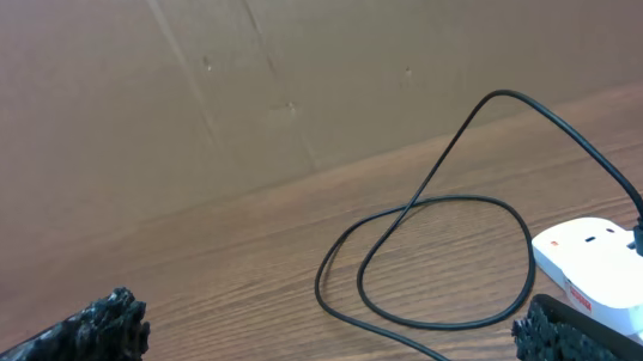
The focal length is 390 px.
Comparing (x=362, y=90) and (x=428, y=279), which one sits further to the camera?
(x=362, y=90)

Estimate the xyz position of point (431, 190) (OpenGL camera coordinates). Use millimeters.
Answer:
(137, -12, -476)

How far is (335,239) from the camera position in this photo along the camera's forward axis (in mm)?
463

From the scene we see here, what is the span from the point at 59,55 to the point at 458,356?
725 millimetres

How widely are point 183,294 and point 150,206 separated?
0.326m

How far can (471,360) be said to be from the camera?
27.0 centimetres

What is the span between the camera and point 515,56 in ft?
1.742

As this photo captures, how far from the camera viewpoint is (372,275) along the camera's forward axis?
0.385m

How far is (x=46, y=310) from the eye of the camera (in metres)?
0.602

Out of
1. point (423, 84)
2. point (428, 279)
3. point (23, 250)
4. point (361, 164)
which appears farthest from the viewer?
point (23, 250)

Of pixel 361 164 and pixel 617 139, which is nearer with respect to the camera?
pixel 617 139

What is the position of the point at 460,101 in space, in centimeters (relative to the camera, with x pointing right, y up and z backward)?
(20.9, 12.0, -57.2)

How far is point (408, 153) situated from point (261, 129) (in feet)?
0.798

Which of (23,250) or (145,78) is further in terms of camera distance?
(23,250)

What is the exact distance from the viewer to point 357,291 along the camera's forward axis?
373 millimetres

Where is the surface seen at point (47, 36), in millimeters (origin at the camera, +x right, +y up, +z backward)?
(-440, 232, -634)

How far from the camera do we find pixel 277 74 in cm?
60.2

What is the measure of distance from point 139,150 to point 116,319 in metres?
0.686

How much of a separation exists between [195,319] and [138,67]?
1.380ft

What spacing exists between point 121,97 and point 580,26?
70.8 cm

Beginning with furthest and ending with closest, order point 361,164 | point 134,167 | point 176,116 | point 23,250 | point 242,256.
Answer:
point 23,250, point 134,167, point 176,116, point 361,164, point 242,256

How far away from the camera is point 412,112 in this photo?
59.2 centimetres

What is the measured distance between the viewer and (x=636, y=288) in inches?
8.22
